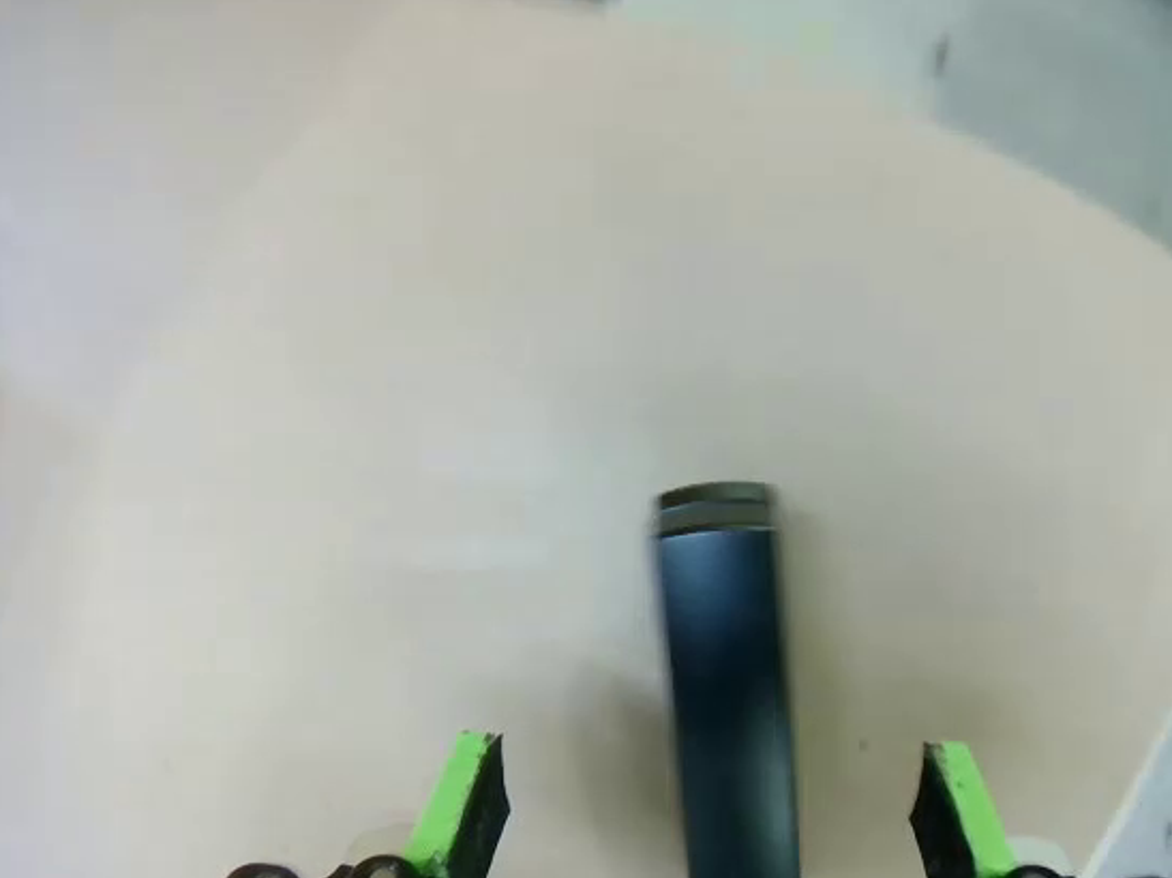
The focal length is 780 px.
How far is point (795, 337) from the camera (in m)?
0.22
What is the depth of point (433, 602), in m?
0.23
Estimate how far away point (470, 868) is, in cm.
11.4
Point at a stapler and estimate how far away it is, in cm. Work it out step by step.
Position in the image: (731, 707)
Edges: (672, 713), (790, 702)
Apparent span = sqrt((790 - 672)^2 + (713 - 702)^2) = 119 px
Real span: about 2.7 cm
Depth = focal length * real span / apparent span = 780 * 2.7 / 119 = 17.7 cm
